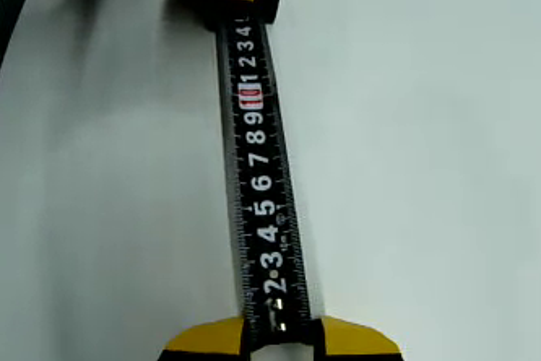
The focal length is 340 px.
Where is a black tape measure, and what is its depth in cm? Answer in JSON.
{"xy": [276, 314], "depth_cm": 10.4}
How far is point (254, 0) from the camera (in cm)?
15.7
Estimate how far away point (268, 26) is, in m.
0.175
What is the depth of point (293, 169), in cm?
14.6
